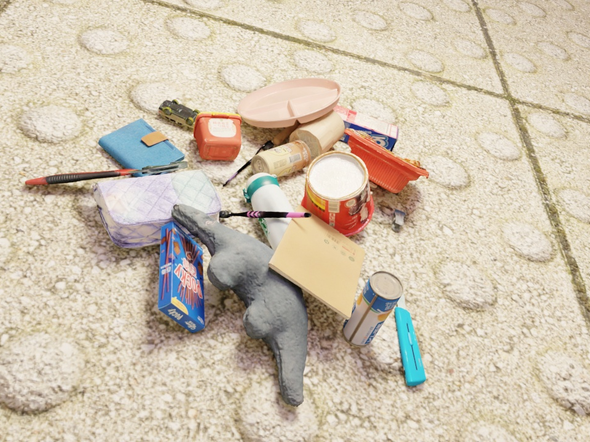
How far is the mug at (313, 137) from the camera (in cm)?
120.0
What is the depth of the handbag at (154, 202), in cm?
94.9
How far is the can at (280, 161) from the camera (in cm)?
112.3
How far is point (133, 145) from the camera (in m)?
1.04
